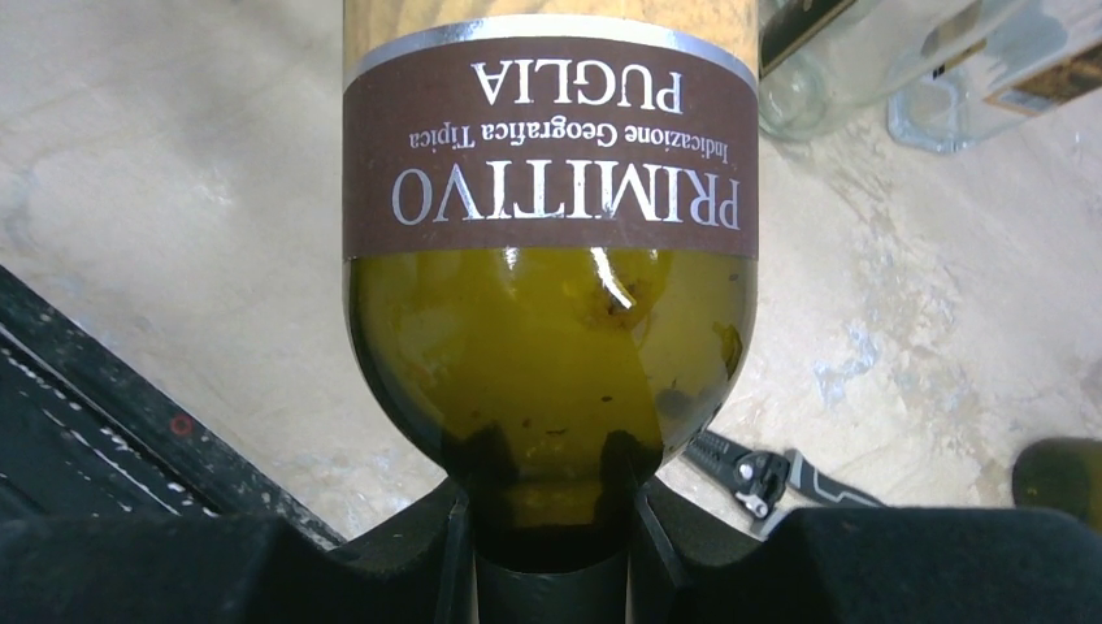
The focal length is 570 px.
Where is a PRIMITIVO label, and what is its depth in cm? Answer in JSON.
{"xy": [552, 130], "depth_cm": 6.9}
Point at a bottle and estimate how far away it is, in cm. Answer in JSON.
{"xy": [1031, 68], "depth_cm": 30.8}
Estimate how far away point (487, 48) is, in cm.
7.0
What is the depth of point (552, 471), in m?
0.085
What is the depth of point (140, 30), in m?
0.289
